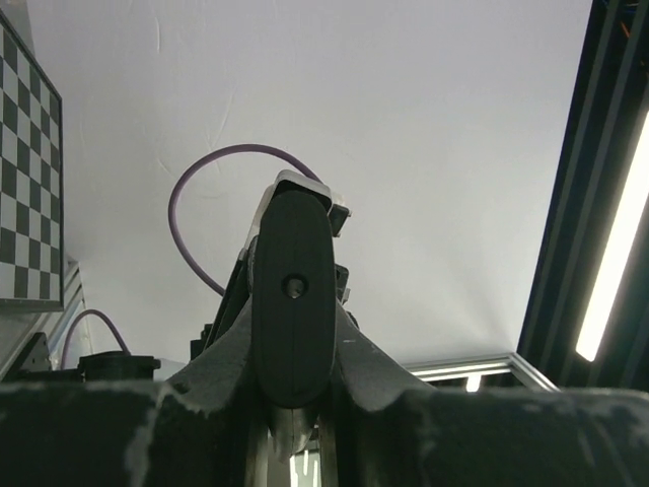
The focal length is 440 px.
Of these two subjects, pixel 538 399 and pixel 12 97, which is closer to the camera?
pixel 538 399

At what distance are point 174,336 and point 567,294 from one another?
7.005 feet

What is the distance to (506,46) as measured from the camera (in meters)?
0.797

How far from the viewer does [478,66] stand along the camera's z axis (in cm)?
79.5

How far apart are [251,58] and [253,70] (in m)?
0.018

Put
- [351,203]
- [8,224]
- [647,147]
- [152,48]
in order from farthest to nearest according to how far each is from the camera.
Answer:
[647,147] > [351,203] > [152,48] > [8,224]

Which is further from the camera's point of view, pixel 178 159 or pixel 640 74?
pixel 640 74

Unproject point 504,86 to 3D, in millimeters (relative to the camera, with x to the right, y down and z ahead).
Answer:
(329, -288, 822)

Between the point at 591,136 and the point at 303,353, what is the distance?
2.507 m

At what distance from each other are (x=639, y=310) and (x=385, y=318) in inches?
71.56

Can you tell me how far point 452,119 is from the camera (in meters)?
0.816

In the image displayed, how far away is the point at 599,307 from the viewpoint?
7.191 feet

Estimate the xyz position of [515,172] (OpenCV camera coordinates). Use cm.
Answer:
(37.9, -14.0, 89.2)

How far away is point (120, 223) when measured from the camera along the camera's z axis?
720 millimetres

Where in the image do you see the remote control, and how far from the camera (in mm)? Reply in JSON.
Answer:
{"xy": [293, 264], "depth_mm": 78}

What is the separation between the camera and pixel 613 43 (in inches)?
81.33

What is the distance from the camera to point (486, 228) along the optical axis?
91.7 centimetres

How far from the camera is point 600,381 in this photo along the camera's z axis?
2276 mm
